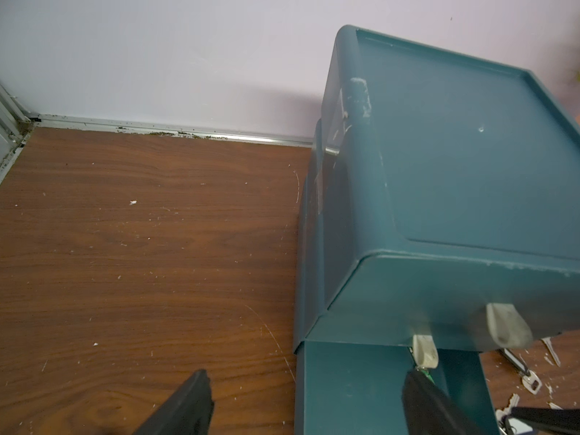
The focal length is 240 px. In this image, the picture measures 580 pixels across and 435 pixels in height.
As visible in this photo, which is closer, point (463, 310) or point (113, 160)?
point (463, 310)

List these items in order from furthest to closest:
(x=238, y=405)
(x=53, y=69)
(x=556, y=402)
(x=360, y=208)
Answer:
(x=53, y=69), (x=556, y=402), (x=238, y=405), (x=360, y=208)

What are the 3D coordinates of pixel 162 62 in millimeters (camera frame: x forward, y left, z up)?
(392, 187, 213)

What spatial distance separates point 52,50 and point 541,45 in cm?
72.3

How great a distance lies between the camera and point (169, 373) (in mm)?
248

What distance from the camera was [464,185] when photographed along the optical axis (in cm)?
12.7

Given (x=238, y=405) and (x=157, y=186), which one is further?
(x=157, y=186)

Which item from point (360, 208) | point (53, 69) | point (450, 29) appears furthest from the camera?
point (53, 69)

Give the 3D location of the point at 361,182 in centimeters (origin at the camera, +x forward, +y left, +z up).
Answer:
(11.8, -3.6, 1.5)

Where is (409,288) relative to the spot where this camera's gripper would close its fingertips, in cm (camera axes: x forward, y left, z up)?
(2.6, -5.4, 2.4)

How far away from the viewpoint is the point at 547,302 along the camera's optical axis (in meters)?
0.123

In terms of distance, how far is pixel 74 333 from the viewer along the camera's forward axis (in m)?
0.262

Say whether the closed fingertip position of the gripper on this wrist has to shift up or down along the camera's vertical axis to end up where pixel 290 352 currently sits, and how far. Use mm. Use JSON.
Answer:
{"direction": "down", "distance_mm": 88}

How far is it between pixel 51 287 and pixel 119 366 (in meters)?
0.122

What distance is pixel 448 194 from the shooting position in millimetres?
120

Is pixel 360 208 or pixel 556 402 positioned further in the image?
pixel 556 402

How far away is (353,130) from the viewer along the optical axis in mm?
138

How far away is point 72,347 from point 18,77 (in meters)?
0.392

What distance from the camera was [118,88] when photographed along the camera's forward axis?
42.0 cm

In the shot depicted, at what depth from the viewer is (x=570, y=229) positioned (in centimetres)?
11.9

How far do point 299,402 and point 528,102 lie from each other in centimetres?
31.3

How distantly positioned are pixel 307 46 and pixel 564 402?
1.866ft

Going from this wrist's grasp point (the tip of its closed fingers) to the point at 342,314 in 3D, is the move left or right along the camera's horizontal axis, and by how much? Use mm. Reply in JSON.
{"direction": "right", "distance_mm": 27}

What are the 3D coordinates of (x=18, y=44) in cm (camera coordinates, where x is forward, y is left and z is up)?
(37.3, 36.3, 21.8)

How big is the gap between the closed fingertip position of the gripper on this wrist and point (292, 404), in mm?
197

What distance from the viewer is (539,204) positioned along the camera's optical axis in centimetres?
12.7

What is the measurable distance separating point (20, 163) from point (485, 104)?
0.565 m
